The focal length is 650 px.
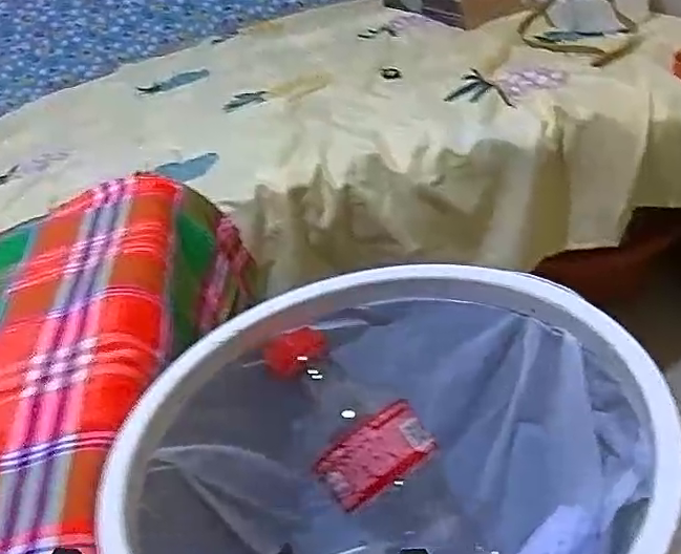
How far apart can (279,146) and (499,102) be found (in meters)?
0.27

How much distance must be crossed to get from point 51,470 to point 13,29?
1449 millimetres

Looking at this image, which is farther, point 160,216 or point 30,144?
point 30,144

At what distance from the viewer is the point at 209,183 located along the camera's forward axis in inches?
28.84

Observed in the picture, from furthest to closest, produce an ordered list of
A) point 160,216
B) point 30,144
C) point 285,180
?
1. point 30,144
2. point 285,180
3. point 160,216

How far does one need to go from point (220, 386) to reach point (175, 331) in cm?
10.1

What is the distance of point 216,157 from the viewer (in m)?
0.81

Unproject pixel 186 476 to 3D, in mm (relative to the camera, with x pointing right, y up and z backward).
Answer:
(-75, -98, -300)

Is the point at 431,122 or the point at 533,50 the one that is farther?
the point at 533,50

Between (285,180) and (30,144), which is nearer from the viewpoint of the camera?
(285,180)

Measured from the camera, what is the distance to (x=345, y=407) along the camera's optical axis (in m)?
0.33

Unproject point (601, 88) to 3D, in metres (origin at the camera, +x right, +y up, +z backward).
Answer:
(0.335, 0.248, -0.754)

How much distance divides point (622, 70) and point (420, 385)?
66.6 centimetres

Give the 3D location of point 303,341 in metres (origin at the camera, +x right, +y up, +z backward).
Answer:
(-0.019, -0.033, -0.334)

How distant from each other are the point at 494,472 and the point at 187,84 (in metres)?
1.11

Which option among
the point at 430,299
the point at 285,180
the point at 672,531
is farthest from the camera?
the point at 285,180

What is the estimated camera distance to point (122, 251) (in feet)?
1.50

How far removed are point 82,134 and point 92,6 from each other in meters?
0.48

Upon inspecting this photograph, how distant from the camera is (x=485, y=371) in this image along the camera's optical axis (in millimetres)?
337

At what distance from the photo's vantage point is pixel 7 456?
28.7 centimetres

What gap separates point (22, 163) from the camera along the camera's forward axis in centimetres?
109.0

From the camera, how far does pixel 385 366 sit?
14.01 inches

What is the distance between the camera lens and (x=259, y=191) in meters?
0.69
